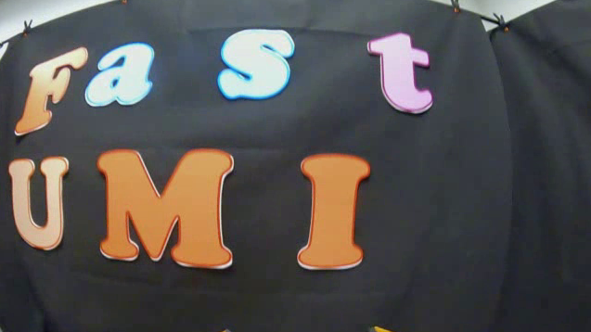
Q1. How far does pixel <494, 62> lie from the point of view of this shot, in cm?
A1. Estimated at 62.5 cm.

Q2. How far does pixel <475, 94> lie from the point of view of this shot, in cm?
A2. Estimated at 60.7 cm.

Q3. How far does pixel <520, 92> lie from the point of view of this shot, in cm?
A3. Estimated at 61.0 cm.

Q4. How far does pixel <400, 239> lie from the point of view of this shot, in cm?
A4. Estimated at 57.2 cm.

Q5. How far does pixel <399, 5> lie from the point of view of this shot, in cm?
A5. Estimated at 66.6 cm.

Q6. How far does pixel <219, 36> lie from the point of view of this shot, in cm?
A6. Estimated at 61.1 cm.

